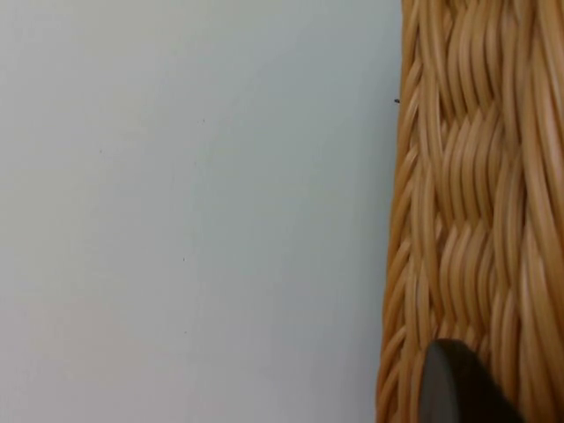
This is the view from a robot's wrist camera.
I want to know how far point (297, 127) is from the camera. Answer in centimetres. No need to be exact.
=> 28 cm
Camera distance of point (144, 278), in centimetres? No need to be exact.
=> 24 cm
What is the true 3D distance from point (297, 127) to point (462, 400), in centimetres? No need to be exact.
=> 21 cm
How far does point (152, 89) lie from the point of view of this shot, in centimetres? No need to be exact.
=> 24 cm
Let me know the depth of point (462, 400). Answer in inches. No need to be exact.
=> 3 in
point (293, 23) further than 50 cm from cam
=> No
